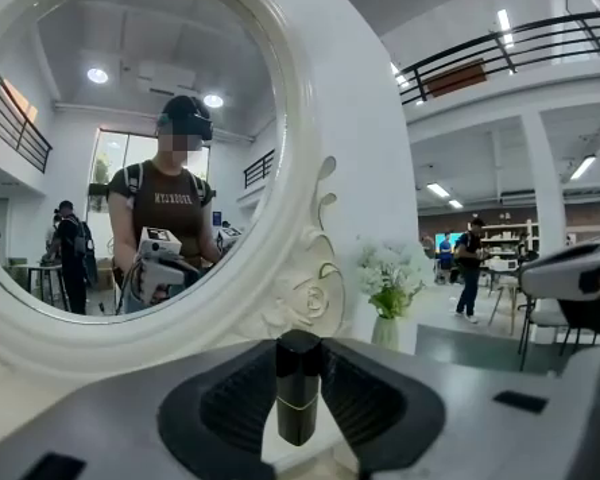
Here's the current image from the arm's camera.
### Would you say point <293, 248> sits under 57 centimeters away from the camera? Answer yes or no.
Yes

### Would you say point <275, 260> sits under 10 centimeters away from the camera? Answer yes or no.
No

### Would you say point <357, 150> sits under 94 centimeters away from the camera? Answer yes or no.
Yes

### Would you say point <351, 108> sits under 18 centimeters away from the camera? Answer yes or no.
No

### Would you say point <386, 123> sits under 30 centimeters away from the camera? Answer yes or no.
No

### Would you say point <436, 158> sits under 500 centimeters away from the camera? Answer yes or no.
Yes

